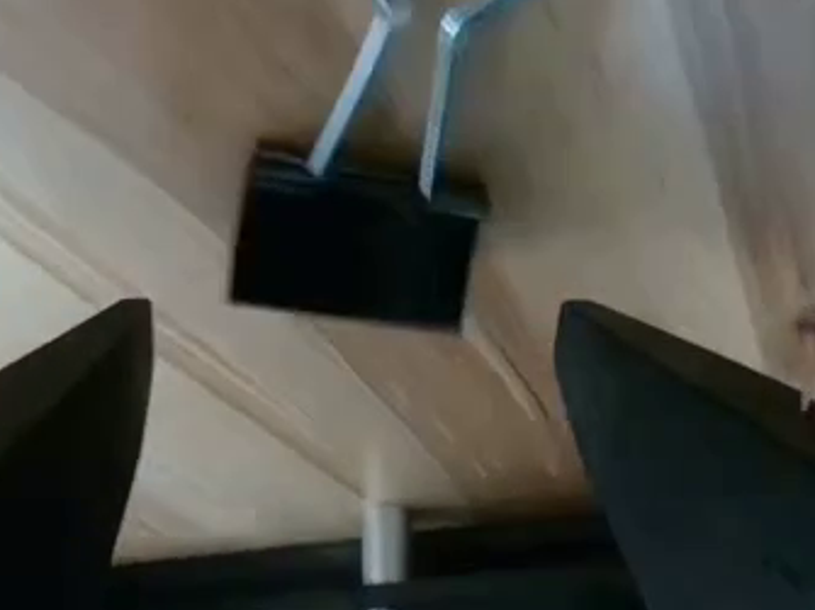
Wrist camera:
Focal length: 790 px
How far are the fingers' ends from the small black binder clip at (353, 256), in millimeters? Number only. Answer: 16
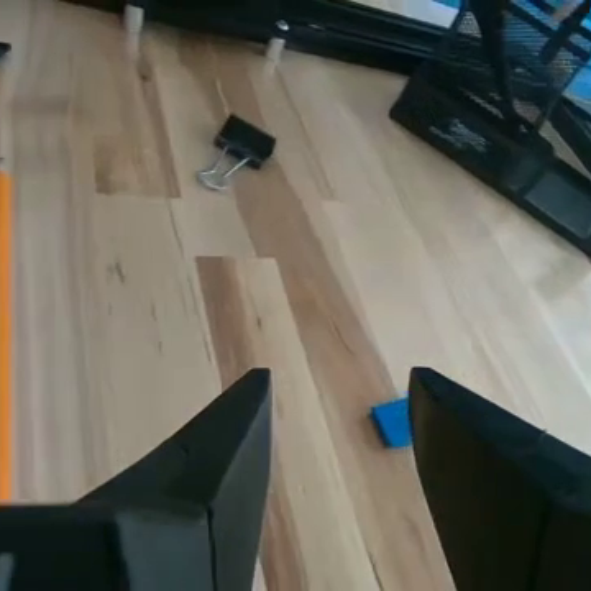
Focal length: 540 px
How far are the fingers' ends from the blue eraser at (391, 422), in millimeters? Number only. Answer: 143
